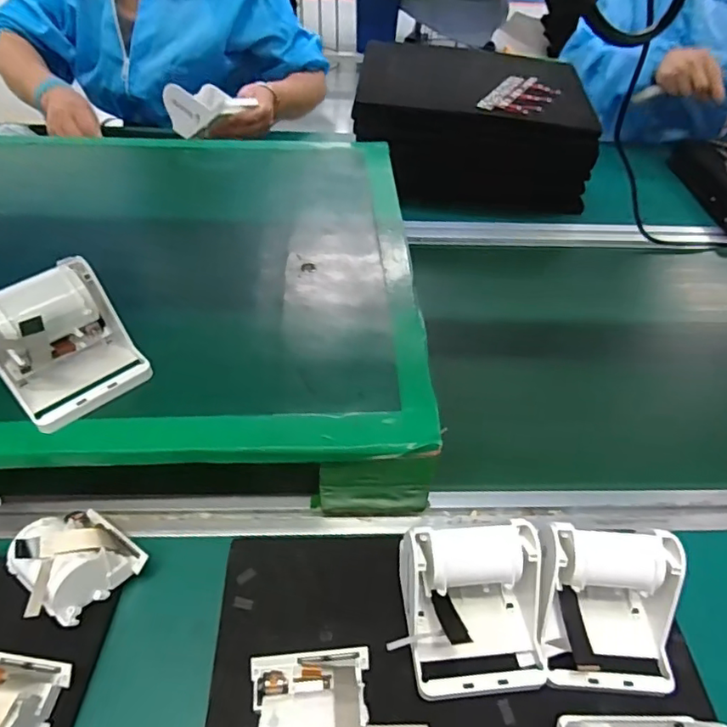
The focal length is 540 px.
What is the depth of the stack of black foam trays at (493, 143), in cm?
84.1
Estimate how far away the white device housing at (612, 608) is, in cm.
38.1
